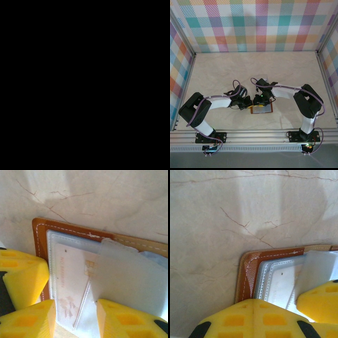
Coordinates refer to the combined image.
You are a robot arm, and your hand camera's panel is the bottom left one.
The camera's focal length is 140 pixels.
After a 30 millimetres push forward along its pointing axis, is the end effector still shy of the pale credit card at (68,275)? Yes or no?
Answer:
No.
